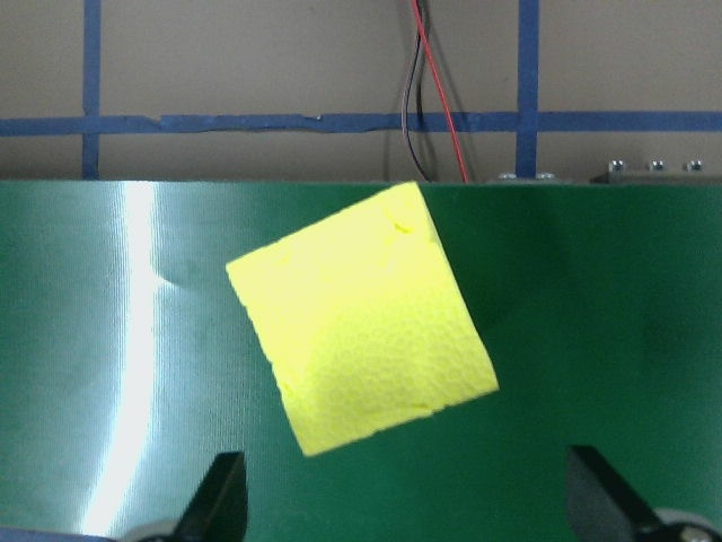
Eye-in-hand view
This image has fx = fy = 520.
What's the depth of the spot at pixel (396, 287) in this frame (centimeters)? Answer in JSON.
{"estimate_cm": 16.7}
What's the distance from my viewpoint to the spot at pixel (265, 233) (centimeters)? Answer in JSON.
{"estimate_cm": 20.9}
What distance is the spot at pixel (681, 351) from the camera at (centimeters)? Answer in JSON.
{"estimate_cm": 19.1}
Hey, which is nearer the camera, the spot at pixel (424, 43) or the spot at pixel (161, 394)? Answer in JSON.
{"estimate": "spot at pixel (161, 394)"}
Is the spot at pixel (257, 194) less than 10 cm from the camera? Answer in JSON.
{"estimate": false}
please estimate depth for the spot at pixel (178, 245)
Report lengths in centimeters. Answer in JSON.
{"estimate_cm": 21.3}
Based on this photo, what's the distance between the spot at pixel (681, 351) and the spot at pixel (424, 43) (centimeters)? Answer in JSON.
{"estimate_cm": 18.4}
